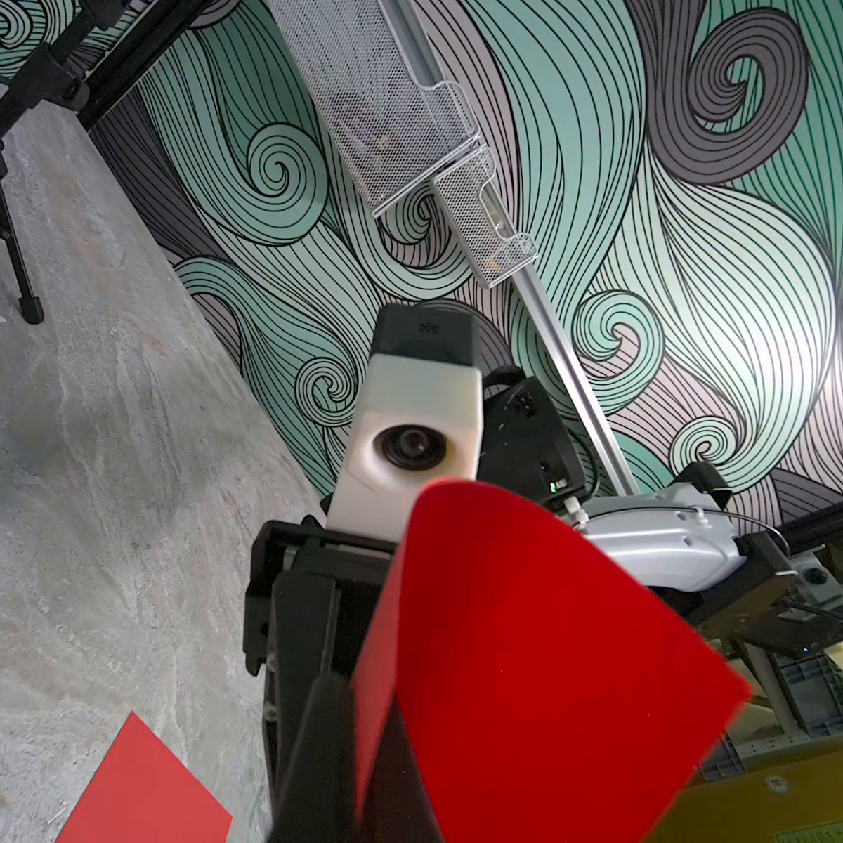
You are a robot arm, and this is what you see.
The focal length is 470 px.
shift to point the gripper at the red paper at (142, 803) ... left 13.9cm, down 26.2cm
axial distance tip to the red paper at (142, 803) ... 11.3cm
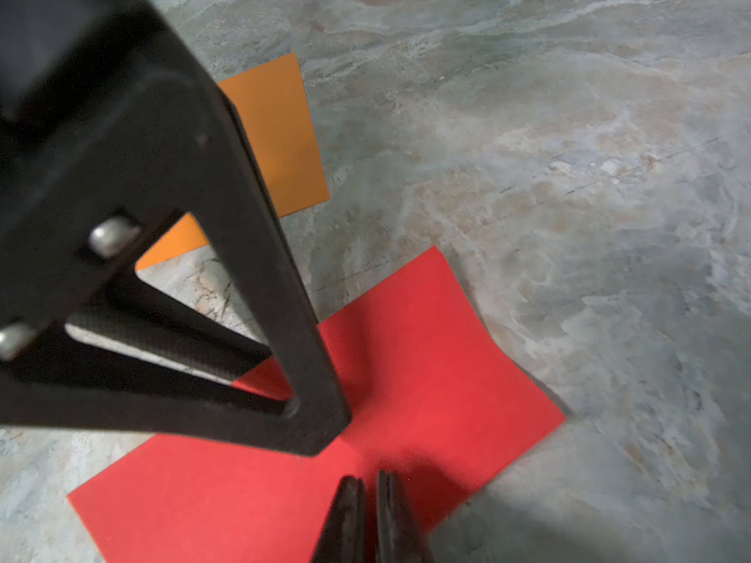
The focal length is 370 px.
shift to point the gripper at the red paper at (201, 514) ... left 4.6cm, down 1.0cm
